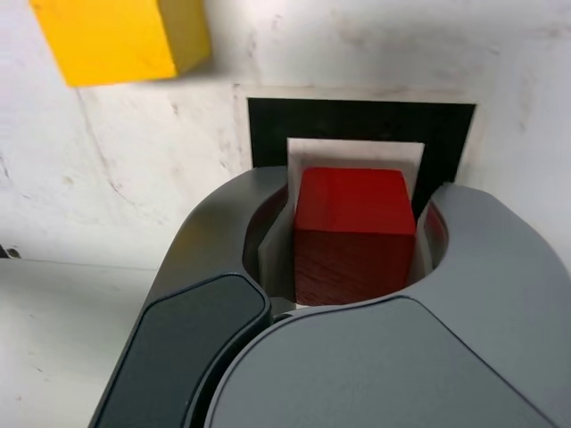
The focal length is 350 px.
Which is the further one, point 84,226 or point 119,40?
point 84,226

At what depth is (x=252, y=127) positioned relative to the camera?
160 mm

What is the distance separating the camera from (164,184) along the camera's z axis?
0.183m

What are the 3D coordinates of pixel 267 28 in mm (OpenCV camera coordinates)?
(-6, -73, 136)

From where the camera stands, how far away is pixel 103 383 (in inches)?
12.42

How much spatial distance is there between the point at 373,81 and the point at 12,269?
0.259m

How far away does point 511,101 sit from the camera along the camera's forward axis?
14.1 cm

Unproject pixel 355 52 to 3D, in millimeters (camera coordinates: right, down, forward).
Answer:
(29, -64, 137)

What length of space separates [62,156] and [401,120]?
16.9 centimetres

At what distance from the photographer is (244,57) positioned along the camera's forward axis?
14.3cm

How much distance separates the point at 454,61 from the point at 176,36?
10.4 centimetres

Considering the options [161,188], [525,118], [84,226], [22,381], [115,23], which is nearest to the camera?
[115,23]

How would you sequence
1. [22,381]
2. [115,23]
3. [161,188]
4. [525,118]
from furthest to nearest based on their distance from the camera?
1. [22,381]
2. [161,188]
3. [525,118]
4. [115,23]

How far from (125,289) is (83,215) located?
0.203 feet

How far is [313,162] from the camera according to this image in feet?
0.548

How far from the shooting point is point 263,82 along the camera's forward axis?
0.484 ft

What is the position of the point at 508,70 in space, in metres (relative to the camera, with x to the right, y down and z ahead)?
(0.088, -0.056, 0.134)

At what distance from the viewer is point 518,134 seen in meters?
0.148

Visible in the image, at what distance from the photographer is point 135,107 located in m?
0.161

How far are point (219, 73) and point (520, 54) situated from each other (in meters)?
0.118

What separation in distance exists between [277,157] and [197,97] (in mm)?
45

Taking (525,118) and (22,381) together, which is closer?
(525,118)

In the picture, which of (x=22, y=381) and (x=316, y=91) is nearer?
(x=316, y=91)
